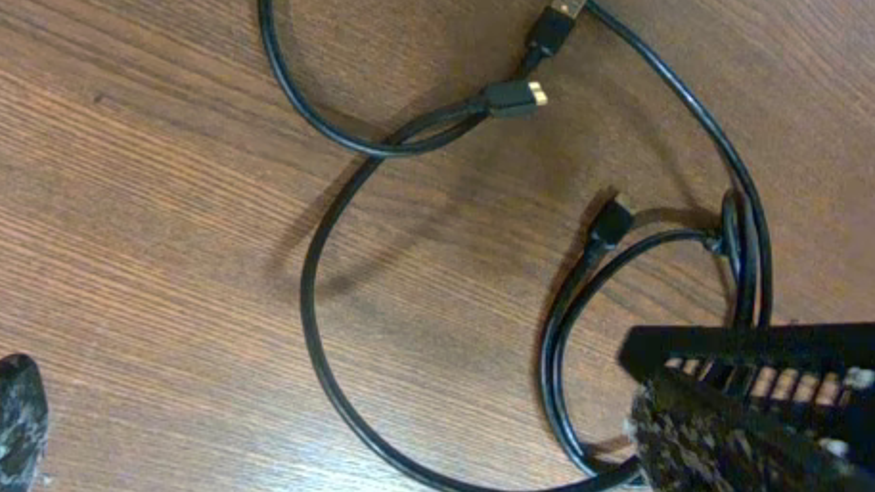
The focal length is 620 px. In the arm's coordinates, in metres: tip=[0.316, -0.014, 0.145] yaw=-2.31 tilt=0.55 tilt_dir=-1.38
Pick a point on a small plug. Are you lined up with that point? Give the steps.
Small plug: at (514, 98)
Where the gripper would land: (214, 251)
Offset right in the image ≈ 0.130 m
Offset up in the image ≈ 0.064 m
Image right, in the arm's axes = (cos(yaw), sin(yaw)) = (cos(-2.31), sin(-2.31)) = (-0.674, -0.739)
Image up, in the arm's axes = (-sin(yaw), cos(yaw)) = (0.739, -0.674)
Move = offset right × image right + offset up × image up = 0.130 × (-0.674, -0.739) + 0.064 × (0.739, -0.674) = (-0.040, -0.139) m
Goal = tip + move = (0.316, -0.014) + (-0.040, -0.139) = (0.276, -0.153) m
Length of the move = √((-0.040)² + (-0.139)²) = 0.145 m
Lined up (within 0.02 m)? 0.145 ≥ 0.02, so no
